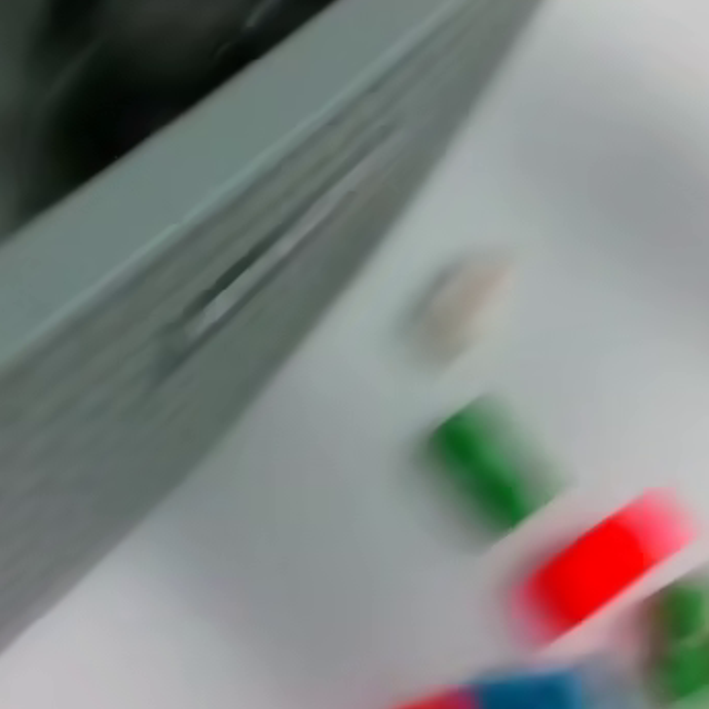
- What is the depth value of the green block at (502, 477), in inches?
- 13.0 in
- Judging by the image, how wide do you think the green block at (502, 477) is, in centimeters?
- 3.3 cm
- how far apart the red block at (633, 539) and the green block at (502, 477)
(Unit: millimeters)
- 40 mm
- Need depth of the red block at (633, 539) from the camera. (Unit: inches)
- 13.3 in
